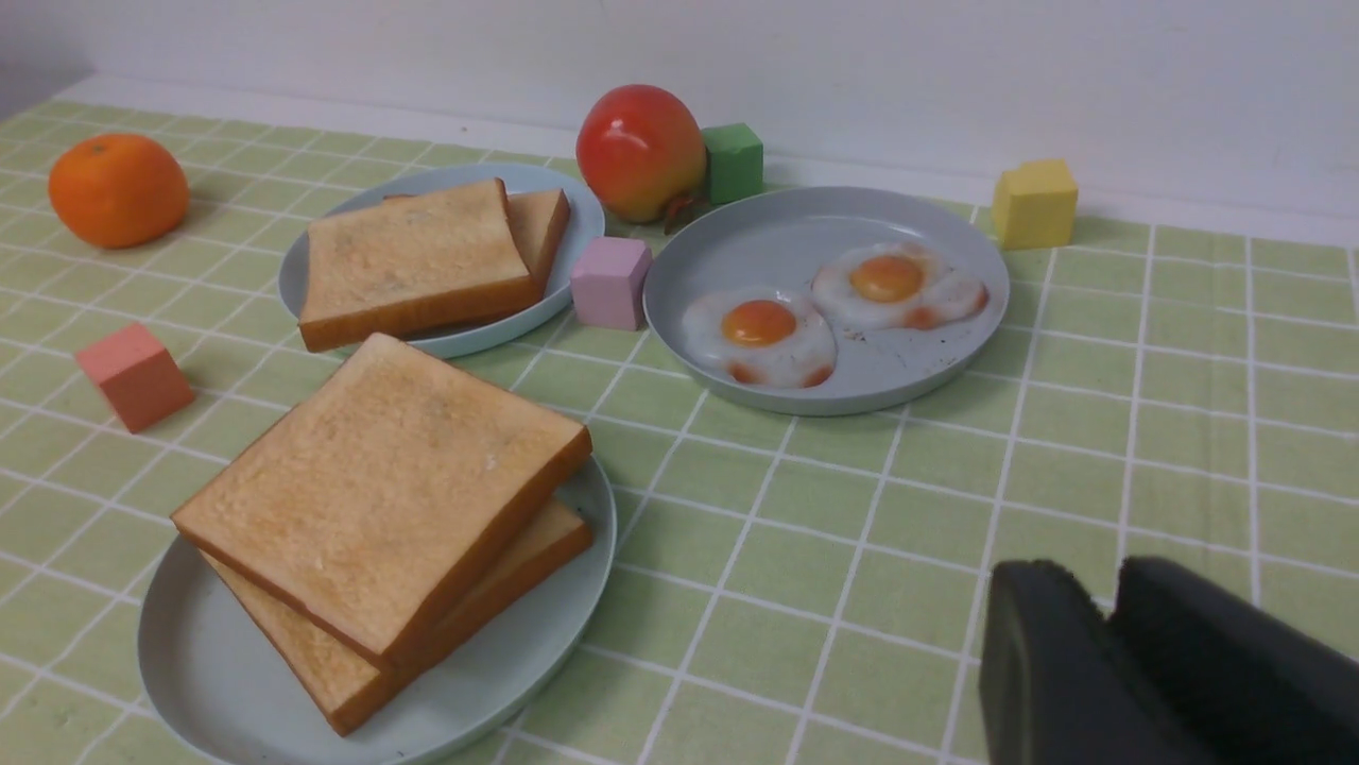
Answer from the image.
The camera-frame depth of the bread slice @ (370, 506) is 37 cm.
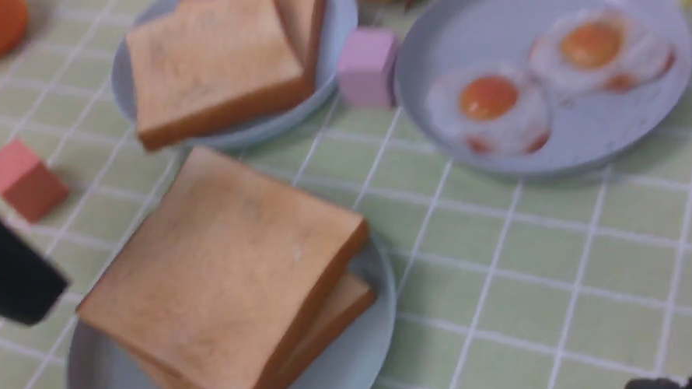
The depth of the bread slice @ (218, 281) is 37 cm.
